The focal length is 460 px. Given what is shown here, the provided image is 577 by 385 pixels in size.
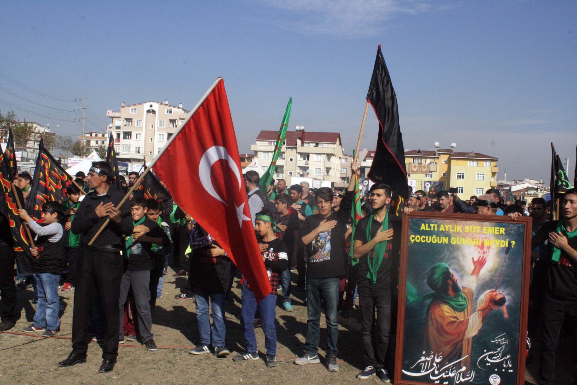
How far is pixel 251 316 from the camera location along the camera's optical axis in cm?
560

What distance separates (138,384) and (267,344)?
4.87ft

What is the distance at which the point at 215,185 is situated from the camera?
4691 mm

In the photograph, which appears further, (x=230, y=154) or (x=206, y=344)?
(x=206, y=344)

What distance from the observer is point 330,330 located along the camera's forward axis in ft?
17.8

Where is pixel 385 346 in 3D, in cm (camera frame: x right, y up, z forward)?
(108, -171, 516)

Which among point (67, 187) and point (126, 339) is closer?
point (126, 339)

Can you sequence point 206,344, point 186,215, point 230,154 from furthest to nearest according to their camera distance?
point 186,215, point 206,344, point 230,154

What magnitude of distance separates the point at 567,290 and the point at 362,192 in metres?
15.9

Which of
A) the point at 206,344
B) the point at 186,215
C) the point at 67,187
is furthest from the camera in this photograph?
the point at 67,187

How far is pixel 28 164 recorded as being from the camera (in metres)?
25.3

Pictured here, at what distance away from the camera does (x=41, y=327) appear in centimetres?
634

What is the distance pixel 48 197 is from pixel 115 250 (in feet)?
11.3

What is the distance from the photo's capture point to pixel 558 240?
4758 mm

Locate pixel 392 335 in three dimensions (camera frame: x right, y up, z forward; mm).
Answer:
(1513, -2077, 6750)

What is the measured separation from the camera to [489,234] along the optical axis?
483cm

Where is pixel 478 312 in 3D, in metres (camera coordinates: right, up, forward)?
(1.97, -1.24, 4.82)

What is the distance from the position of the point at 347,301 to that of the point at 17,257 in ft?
16.6

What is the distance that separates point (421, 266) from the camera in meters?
4.99

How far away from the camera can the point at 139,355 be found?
5609 millimetres

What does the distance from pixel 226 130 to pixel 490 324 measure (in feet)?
11.0

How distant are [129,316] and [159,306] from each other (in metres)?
1.82

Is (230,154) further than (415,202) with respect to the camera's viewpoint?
No
